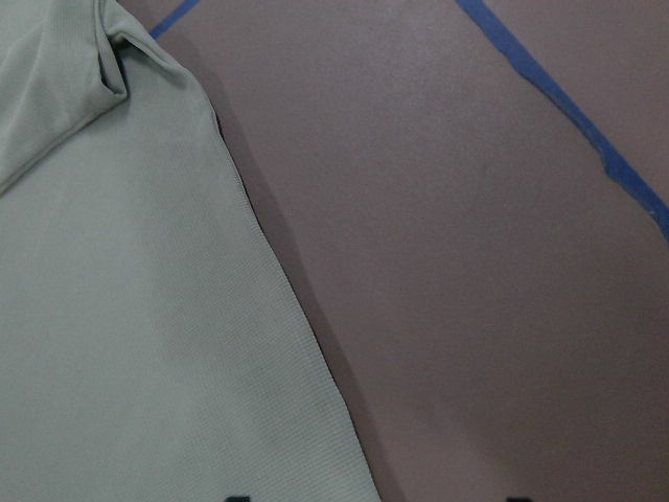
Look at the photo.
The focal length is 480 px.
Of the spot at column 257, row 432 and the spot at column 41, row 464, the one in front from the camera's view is the spot at column 257, row 432.
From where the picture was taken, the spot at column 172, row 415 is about 266 millimeters away.
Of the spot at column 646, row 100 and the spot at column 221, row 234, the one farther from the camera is the spot at column 221, row 234.
